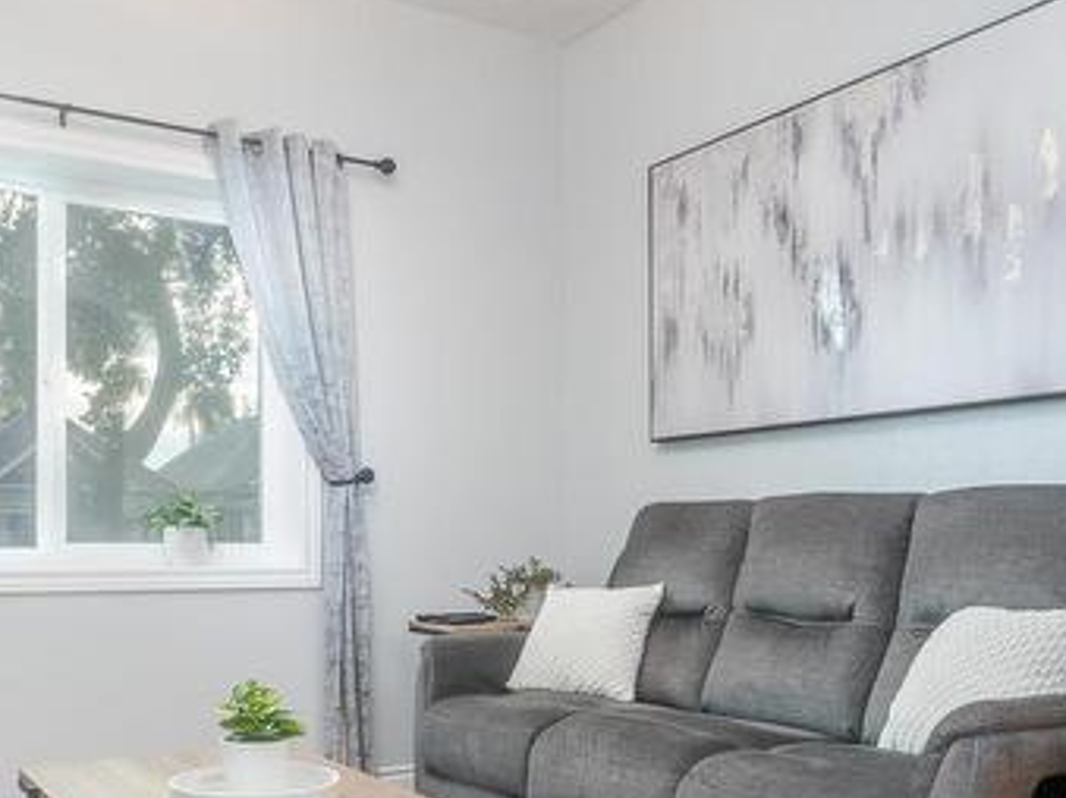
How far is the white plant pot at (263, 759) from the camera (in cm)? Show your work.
Endpoints: (220, 757), (294, 758)
True size ≈ 12.6 cm
Apparent size = √((294 - 220)² + (758 - 757)²) = 74 px
Focal length ≈ 1140 px
Distance = focal length × true size / apparent size = 1140 × 12.6 / 74 = 194.1 cm
